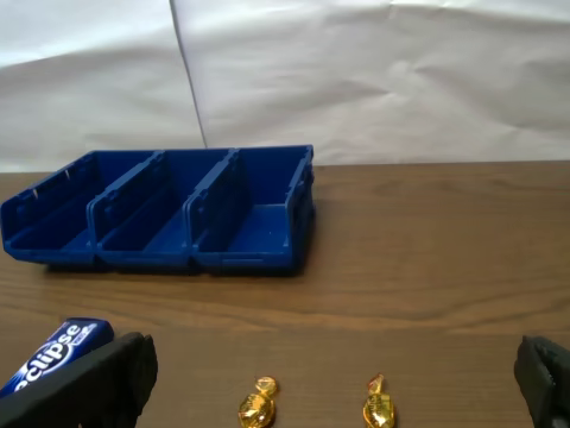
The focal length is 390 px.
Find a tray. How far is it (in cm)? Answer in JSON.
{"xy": [253, 243], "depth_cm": 43.2}
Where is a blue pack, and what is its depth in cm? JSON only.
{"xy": [58, 354], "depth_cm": 28.3}
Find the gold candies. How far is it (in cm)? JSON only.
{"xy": [257, 403], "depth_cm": 25.7}
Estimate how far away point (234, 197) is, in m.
0.447
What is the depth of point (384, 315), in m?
0.331
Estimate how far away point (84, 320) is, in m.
0.313
